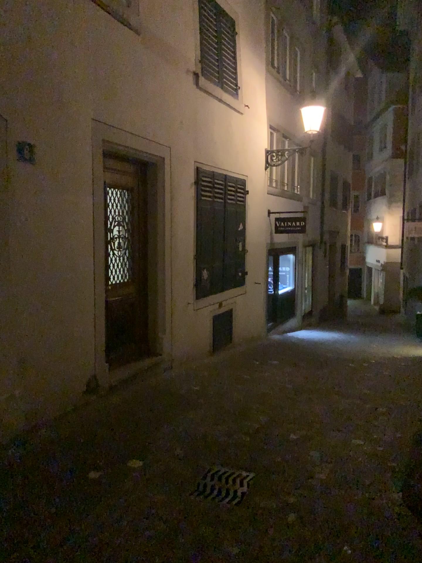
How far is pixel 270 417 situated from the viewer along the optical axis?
455 centimetres

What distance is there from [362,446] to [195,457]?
4.54 ft

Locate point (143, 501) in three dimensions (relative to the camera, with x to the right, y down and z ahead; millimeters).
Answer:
(-439, 1475, 3049)

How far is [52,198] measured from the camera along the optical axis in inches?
163

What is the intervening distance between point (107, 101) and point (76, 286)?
76.6 inches

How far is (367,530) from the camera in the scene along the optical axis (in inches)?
106

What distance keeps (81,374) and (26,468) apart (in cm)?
144

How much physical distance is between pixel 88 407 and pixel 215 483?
1.80 metres

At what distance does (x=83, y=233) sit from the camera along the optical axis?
4.62 m

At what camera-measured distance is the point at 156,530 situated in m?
2.72

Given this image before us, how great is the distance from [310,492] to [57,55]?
13.3 feet

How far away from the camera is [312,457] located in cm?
367

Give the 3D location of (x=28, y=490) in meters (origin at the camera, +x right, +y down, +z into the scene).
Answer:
(-1.21, 1.44, 3.12)

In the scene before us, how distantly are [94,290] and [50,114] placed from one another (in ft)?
5.75

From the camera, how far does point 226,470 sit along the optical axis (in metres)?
3.50

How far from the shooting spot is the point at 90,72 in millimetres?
4562

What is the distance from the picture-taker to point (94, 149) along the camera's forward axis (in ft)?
15.5

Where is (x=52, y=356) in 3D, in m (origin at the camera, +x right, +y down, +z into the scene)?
(-1.44, 0.74, 4.28)
